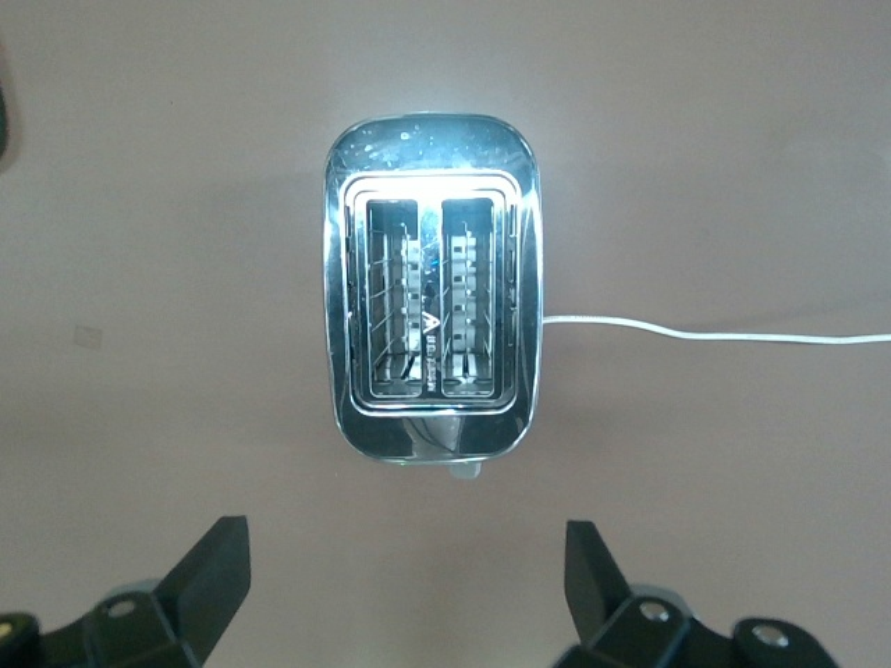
<question>Looking at this frame, how far are the fingertips from the chrome toaster at x=429, y=327 (inches)?</question>
<answer>9 inches</answer>
